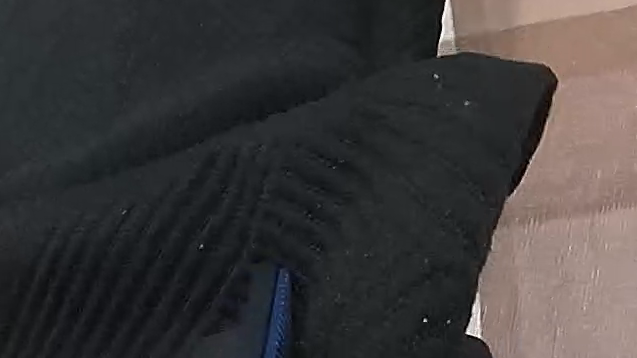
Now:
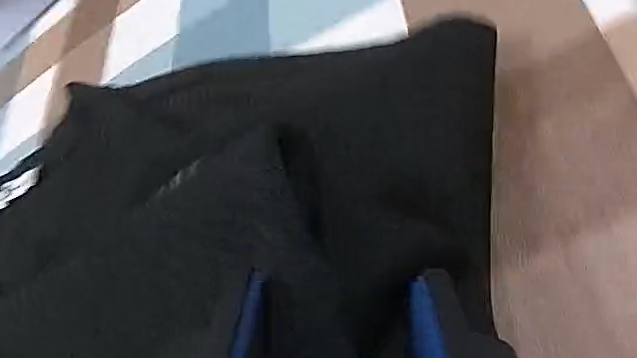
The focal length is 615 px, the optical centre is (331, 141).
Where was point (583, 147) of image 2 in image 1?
[626, 116]
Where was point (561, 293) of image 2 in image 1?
[578, 271]
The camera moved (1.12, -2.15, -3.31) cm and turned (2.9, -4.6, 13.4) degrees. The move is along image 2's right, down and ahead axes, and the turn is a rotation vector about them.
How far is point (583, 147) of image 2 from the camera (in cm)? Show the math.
Same point in image 1: (626, 116)
Lens distortion: too large to triangulate
Estimated depth ≈ 18.3 cm
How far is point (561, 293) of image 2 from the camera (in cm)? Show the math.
Same point in image 1: (578, 271)
Lens distortion: too large to triangulate
Estimated depth ≈ 16.5 cm
